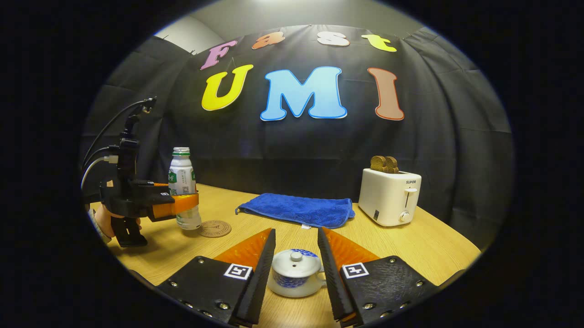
Seen from the camera, the spot at pixel (248, 72) lies at a depth of 57.9 centimetres.
In this image, the depth of the spot at pixel (411, 150) is roughly 50.5 centimetres.
Seen from the camera, the spot at pixel (261, 199) lies at a depth of 53.0 centimetres.
The spot at pixel (306, 126) has a depth from the camera of 57.0 centimetres.
